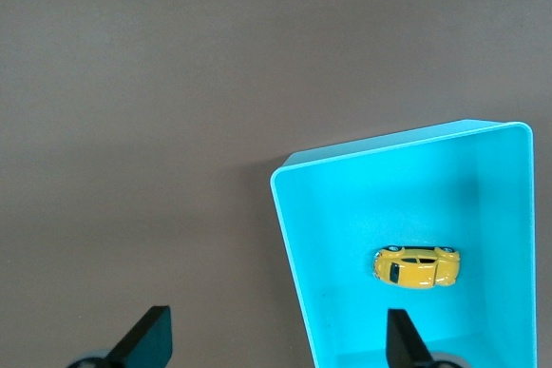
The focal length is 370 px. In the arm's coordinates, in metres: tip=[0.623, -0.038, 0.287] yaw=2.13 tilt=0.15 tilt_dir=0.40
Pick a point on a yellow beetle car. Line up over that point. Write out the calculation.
Yellow beetle car: at (419, 267)
Spot straight below the gripper: (300, 169)
Gap right in the picture: about 0.143 m
Gap up in the picture: about -0.114 m
Picture right, in the arm's axes = (cos(yaw), sin(yaw)) = (cos(2.13), sin(2.13)) = (-0.531, 0.848)
Picture up, in the arm's axes = (-sin(yaw), cos(yaw)) = (-0.848, -0.531)
Move = gap right * picture right + gap up * picture up = 0.143 * (-0.531, 0.848) + (-0.114) * (-0.848, -0.531) = (0.021, 0.182) m
New position = tip + move = (0.623, -0.038) + (0.021, 0.182) = (0.644, 0.144) m
Distance to move = sqrt(0.021^2 + 0.182^2) = 0.183 m
Already lined up (within 0.02 m)? 0.183 >= 0.02, so no
